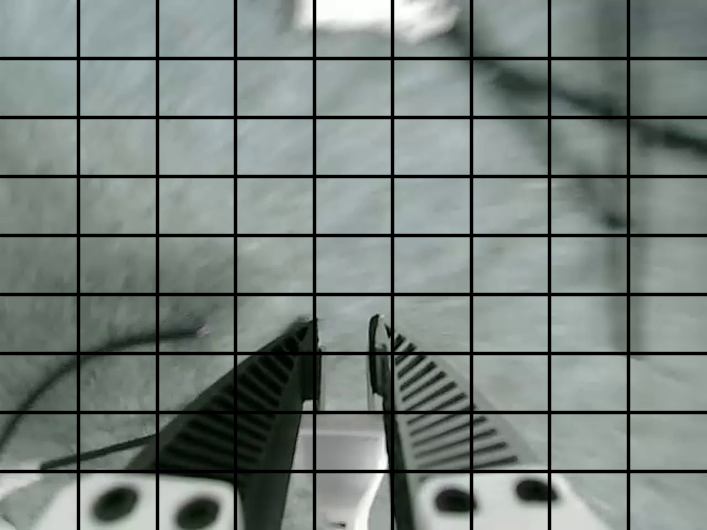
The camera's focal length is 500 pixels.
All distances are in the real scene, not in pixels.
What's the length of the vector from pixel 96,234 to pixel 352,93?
11.0 centimeters
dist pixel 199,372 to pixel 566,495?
16.2 centimeters
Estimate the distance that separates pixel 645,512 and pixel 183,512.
20.8 centimeters
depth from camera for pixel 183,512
7.1 centimeters
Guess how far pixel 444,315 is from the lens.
18.6 centimeters
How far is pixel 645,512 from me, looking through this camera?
20.5 centimeters
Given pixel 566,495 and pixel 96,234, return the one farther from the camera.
pixel 96,234
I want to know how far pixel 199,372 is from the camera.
20.4 centimeters
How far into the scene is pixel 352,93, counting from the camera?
16.8 centimeters
